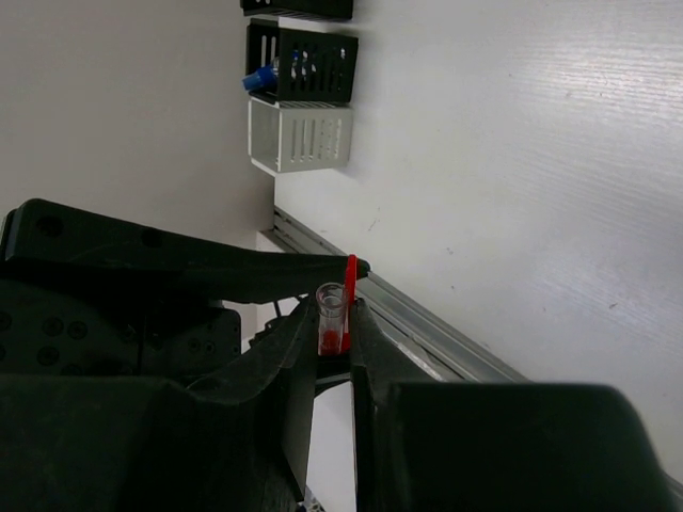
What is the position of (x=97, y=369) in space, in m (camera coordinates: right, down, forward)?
(-0.091, 0.042, 0.149)

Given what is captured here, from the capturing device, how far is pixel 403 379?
7.8cm

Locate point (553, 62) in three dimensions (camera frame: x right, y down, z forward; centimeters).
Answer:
(16.0, -15.0, 32.7)

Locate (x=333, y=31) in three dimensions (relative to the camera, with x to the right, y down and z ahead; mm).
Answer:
(-22, -282, 529)

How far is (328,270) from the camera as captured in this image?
160 millimetres

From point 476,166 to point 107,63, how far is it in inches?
20.18

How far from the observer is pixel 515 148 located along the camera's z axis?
0.37m

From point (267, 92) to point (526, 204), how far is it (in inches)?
12.90

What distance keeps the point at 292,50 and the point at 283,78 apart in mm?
31

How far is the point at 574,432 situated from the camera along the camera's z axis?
31 millimetres

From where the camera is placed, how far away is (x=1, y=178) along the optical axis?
54.5 cm

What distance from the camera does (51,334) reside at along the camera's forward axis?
0.463 ft

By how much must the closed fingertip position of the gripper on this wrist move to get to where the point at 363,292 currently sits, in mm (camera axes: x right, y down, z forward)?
(23, 37, 445)

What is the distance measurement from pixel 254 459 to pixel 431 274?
435mm

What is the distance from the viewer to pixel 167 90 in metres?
0.62

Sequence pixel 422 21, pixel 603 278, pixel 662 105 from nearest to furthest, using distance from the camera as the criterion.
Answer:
pixel 662 105, pixel 603 278, pixel 422 21

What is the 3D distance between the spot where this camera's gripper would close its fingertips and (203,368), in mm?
74

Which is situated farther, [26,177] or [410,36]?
[26,177]

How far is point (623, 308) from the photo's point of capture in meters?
0.32

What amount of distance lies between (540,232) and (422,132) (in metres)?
0.17

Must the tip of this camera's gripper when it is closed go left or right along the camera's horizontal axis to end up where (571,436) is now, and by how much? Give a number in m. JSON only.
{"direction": "right", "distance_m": 0.022}

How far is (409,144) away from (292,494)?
0.42 metres

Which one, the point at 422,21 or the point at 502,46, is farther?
the point at 422,21

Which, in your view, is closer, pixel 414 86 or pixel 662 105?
pixel 662 105

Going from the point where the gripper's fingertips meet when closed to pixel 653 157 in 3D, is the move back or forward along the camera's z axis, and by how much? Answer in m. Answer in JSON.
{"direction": "forward", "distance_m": 0.138}

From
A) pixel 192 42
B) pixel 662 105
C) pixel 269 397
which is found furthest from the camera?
pixel 192 42

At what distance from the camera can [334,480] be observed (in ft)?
2.56
